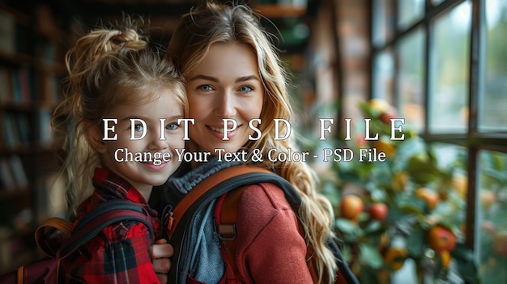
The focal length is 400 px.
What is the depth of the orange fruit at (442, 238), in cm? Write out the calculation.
Edges: (428, 238), (456, 238)
Physical size ≈ 6.4 cm
Apparent size = 456 - 428 = 28 px
Depth = focal length · physical size / apparent size = 400 · 6.4 / 28 = 91.4 cm
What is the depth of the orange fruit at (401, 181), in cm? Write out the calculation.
Edges: (400, 172), (400, 190)
Physical size ≈ 5.1 cm
Apparent size = 190 - 172 = 18 px
Depth = focal length · physical size / apparent size = 400 · 5.1 / 18 = 113.3 cm
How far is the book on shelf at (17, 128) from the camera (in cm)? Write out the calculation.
Edges: (15, 113), (15, 148)
Physical size ≈ 23.6 cm
Apparent size = 148 - 113 = 35 px
Depth = focal length · physical size / apparent size = 400 · 23.6 / 35 = 269.7 cm
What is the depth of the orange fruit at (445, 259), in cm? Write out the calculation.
Edges: (443, 250), (447, 268)
Physical size ≈ 4.2 cm
Apparent size = √((447 - 443)² + (268 - 250)²) = 18 px
Depth = focal length · physical size / apparent size = 400 · 4.2 / 18 = 93.3 cm
